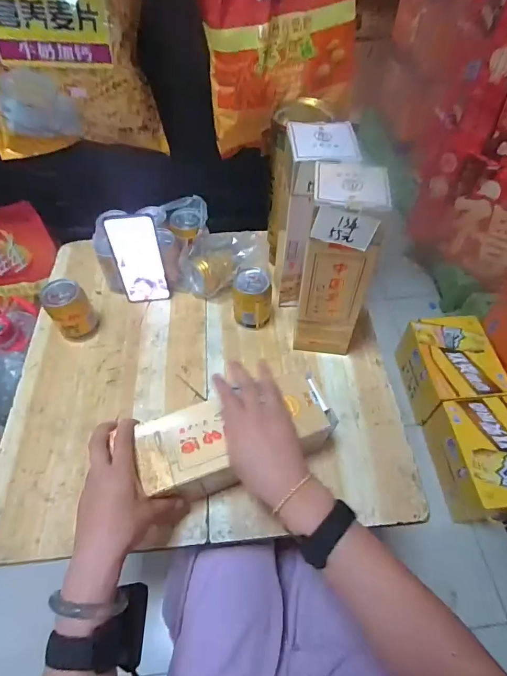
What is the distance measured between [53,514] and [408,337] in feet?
3.412

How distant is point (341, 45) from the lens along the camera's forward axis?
62.3cm

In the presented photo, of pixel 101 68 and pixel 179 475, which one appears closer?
pixel 179 475

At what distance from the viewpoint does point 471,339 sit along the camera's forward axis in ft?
3.769

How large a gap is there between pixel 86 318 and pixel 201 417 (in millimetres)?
287

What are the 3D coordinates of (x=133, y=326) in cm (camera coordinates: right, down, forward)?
(-20.9, -2.0, 70.6)

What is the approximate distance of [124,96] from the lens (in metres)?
0.634

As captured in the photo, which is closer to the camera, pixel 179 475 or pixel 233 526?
pixel 179 475

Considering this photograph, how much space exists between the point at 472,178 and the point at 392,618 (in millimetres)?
1205

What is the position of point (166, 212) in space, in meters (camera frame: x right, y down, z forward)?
(-0.156, -0.226, 0.729)

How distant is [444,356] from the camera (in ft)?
3.651

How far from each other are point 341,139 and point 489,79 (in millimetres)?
796

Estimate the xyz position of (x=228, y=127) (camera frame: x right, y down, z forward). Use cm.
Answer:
(-3.9, -34.7, 66.8)

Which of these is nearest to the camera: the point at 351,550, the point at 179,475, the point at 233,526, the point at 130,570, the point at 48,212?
the point at 351,550

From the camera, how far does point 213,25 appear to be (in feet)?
1.825

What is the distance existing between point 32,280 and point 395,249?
4.320 feet

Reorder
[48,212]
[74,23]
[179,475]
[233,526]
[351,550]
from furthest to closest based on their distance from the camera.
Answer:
1. [48,212]
2. [74,23]
3. [233,526]
4. [179,475]
5. [351,550]

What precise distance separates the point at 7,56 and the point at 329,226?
0.517 metres

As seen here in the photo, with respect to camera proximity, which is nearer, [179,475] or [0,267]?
[179,475]

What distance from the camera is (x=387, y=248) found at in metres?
1.655

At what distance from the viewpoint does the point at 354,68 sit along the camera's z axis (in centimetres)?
200.2

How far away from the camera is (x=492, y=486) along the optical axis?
0.881 m

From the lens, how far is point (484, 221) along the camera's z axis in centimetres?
119.3
